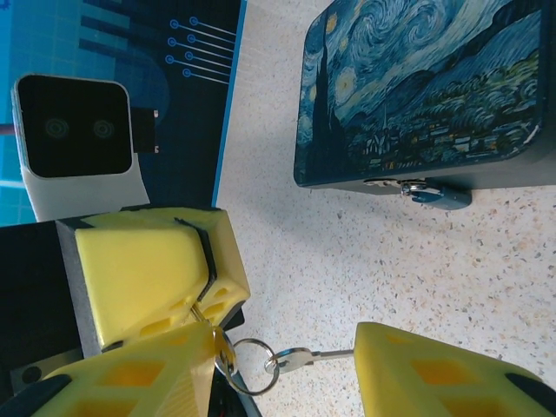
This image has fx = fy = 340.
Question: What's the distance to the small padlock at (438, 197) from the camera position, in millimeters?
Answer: Roughly 200mm.

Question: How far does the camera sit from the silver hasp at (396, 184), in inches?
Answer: Roughly 7.6in.

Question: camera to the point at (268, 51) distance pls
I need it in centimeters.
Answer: Roughly 55.8cm.

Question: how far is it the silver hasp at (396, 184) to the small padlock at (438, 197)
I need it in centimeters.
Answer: Roughly 2.9cm.

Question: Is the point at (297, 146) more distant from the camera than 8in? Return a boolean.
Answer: True

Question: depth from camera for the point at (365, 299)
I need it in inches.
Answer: Roughly 11.2in.

